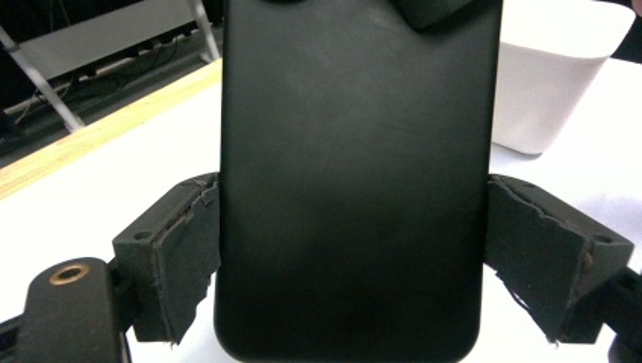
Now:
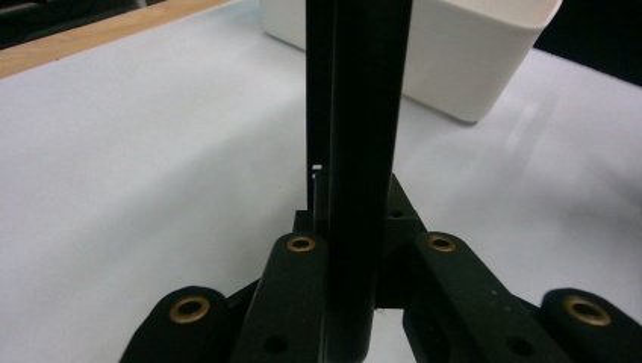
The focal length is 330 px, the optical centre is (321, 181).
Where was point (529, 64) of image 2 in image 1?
[607, 77]
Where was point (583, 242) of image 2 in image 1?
out of view
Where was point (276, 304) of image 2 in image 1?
on the gripper
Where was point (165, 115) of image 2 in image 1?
hidden
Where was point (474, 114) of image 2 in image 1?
[539, 146]
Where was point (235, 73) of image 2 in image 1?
hidden
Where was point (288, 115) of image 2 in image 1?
hidden
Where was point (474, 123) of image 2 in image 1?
[539, 155]
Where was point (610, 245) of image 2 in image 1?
out of view
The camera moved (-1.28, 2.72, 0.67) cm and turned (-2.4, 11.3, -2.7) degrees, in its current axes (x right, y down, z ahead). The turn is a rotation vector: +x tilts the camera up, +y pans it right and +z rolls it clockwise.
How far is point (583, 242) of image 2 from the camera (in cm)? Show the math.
Match in image 1: out of view, so can't triangulate
Depth by eye: about 22.9 cm
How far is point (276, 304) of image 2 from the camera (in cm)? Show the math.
Match in image 1: it moves with the camera, so can't triangulate
Depth by eye: about 5.8 cm
